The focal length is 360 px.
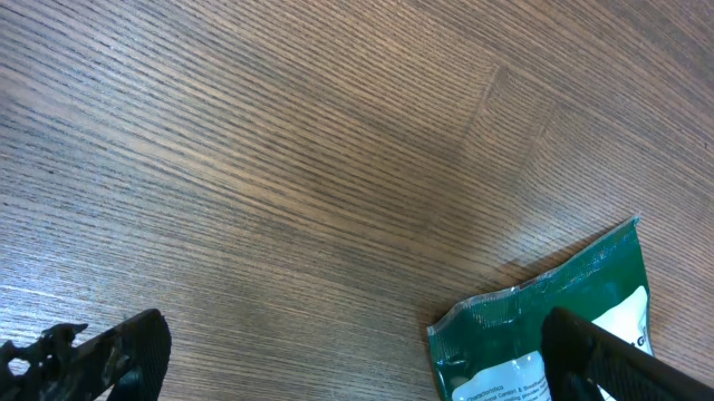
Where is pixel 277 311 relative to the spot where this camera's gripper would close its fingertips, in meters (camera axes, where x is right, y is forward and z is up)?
(-0.034, 0.060, -0.014)

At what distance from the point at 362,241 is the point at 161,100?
95 mm

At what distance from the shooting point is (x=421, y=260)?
0.170 metres

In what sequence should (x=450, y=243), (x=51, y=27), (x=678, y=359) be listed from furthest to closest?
(x=678, y=359) → (x=450, y=243) → (x=51, y=27)

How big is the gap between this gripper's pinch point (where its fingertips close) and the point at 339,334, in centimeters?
7.6

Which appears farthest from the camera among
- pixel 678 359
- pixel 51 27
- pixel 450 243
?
pixel 678 359

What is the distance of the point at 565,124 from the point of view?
0.586 feet

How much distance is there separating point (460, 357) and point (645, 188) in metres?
0.142

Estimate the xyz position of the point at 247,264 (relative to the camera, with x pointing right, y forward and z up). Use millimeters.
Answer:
(-45, 148, -26)

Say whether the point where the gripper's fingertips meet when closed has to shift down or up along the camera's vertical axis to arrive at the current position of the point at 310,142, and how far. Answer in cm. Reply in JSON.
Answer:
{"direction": "up", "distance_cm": 5.8}

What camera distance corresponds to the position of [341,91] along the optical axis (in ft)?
0.477

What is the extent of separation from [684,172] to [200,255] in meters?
0.263

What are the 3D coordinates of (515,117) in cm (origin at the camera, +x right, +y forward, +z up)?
(7.4, 17.0, 4.0)

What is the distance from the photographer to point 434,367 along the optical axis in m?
0.182

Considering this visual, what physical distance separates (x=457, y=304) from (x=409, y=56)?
11.9 centimetres

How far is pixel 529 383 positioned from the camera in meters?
0.185

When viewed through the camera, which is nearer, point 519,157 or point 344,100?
point 344,100

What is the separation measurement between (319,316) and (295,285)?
19 mm

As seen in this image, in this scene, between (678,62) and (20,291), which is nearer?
(20,291)

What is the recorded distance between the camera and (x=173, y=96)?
12.9 centimetres

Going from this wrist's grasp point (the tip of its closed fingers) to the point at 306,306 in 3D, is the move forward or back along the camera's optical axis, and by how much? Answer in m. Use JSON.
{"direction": "forward", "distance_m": 0.063}

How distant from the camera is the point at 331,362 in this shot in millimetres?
167

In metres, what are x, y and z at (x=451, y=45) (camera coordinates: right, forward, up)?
(0.040, 0.154, 0.067)

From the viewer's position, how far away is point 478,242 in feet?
0.581

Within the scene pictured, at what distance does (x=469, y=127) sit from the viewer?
0.539ft

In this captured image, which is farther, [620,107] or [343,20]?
[620,107]

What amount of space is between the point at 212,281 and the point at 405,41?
125mm
